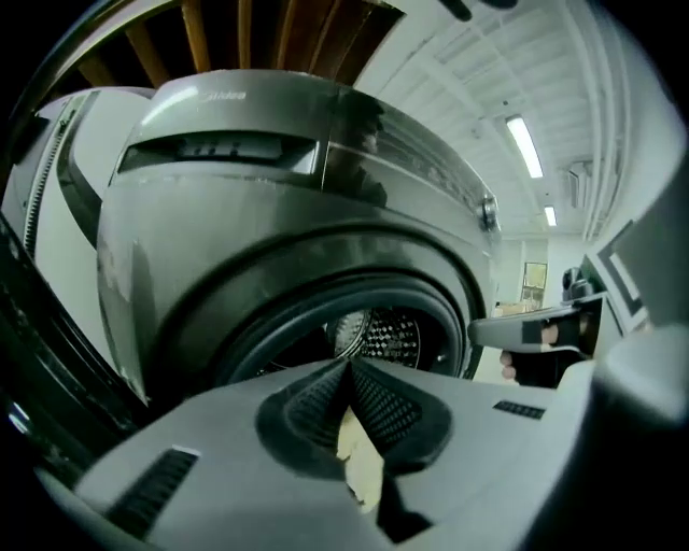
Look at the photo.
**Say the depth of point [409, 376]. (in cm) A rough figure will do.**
7 cm

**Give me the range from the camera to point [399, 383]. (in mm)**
68 mm

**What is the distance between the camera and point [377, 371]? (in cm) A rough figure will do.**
9 cm

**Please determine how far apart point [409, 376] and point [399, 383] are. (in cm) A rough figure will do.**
1 cm

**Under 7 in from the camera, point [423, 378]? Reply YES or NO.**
YES

